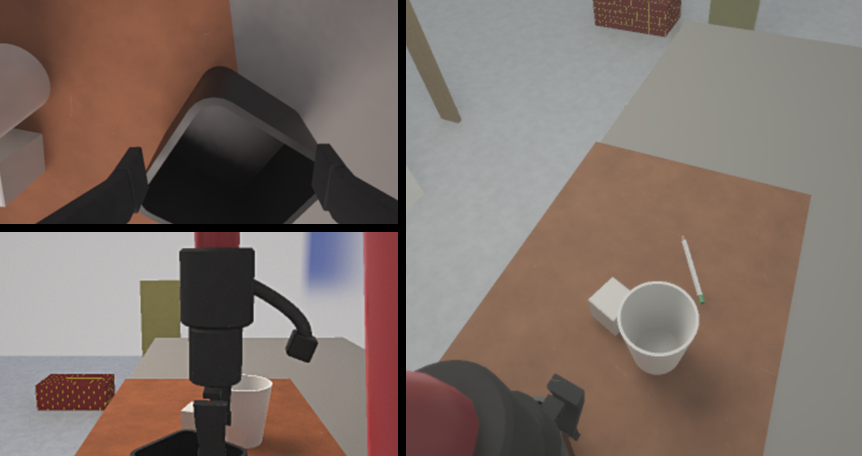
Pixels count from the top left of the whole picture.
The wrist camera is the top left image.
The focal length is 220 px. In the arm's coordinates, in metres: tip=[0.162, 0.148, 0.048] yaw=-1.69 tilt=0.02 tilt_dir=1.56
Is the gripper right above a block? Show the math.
Block: pixel (9, 167)
Where the gripper would land: (229, 104)
Error right in the picture ≈ -0.175 m
Error up in the picture ≈ -0.036 m
Picture right, in the arm's axes = (cos(yaw), sin(yaw)) = (cos(-1.69), sin(-1.69)) = (-0.119, -0.993)
Picture up, in the arm's axes = (-sin(yaw), cos(yaw)) = (0.993, -0.119)
Move = error right · picture right + error up · picture up = -0.175 · (-0.119, -0.993) + (-0.036) · (0.993, -0.119) = (-0.015, 0.178) m
New position = tip + move = (0.162, 0.148) + (-0.015, 0.178) = (0.147, 0.326) m
Length of the move = √((-0.015)² + 0.178²) = 0.179 m
Lined up (within 0.02 m)? 0.179 ≥ 0.02, so no
